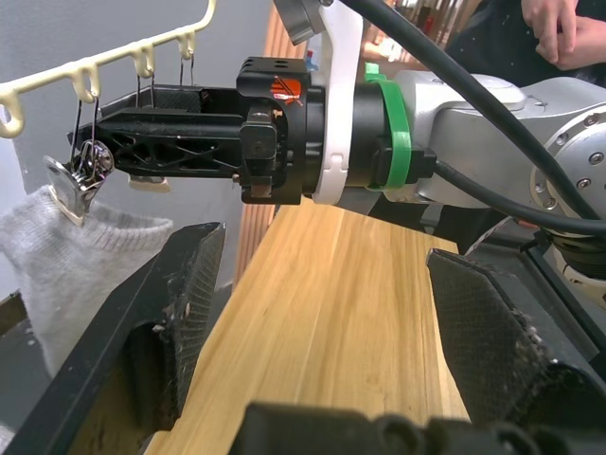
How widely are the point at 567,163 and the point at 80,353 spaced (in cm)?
17.6

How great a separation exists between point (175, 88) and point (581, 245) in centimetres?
19.9

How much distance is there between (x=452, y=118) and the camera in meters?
0.150

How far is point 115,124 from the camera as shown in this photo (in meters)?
0.131

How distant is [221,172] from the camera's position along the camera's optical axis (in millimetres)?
145

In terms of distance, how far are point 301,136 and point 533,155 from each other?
0.083 m

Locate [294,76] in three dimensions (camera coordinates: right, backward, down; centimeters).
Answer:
(-0.4, -13.8, -5.6)

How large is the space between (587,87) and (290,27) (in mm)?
130

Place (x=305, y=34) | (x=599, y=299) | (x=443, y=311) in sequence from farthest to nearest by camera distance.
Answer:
(x=599, y=299) → (x=305, y=34) → (x=443, y=311)

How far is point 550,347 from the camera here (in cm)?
6.2

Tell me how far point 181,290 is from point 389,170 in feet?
0.334

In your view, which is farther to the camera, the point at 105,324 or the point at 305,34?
the point at 305,34

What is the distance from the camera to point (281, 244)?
43.0cm

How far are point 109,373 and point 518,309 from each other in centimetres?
7.1

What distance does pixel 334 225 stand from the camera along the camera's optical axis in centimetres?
47.6

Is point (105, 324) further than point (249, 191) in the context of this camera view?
No

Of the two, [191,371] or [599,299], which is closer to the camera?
[191,371]

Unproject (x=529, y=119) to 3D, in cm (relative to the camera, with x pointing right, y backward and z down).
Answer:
(9.0, -14.6, -4.2)

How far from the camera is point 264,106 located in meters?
0.136

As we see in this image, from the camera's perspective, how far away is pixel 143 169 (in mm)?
140

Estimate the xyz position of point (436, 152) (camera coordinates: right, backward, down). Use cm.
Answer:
(5.7, -15.8, -3.1)

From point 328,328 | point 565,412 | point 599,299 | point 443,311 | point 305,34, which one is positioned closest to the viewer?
point 565,412

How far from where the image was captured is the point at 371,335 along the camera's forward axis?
0.335 metres
